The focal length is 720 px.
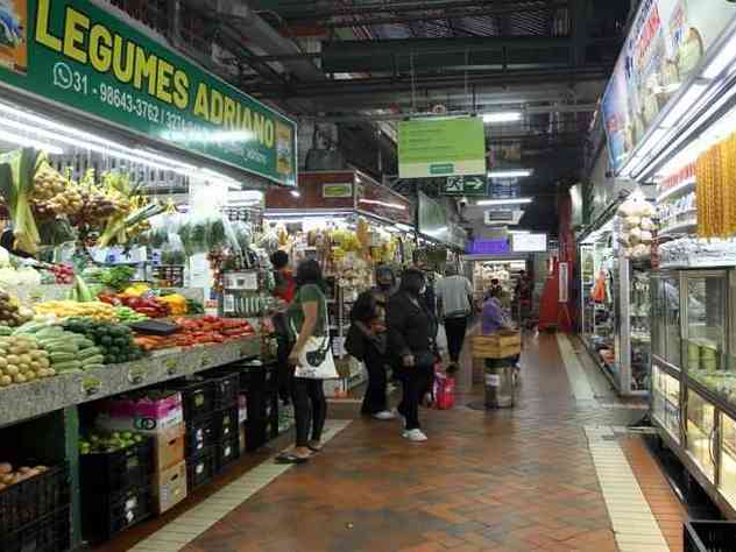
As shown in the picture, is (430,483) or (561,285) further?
(561,285)

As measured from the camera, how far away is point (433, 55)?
32.4 ft

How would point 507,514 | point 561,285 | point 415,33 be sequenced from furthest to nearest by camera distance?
point 561,285 > point 415,33 > point 507,514

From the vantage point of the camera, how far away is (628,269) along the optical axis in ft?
29.5

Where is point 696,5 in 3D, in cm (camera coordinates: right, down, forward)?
(168, -138, 362)

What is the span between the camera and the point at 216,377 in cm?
582

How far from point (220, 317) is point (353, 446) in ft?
5.77

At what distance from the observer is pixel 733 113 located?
13.9 feet

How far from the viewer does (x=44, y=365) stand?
3.85m

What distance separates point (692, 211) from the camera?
527cm

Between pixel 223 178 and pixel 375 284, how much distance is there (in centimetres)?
414

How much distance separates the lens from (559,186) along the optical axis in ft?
76.6

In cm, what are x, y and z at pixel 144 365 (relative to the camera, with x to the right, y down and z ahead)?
(-143, 57, 474)

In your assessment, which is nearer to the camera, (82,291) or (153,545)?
(153,545)

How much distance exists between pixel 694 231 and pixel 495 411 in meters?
3.72

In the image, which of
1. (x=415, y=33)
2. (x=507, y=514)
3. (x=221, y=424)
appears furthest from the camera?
(x=415, y=33)

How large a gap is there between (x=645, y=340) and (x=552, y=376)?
93.9 inches

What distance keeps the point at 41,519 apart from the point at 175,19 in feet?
18.1

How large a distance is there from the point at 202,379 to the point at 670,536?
3.58m

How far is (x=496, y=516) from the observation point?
4.60m

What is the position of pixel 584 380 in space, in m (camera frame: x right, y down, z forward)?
(3.24, 1.56, 10.72)

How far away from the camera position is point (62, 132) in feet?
15.3
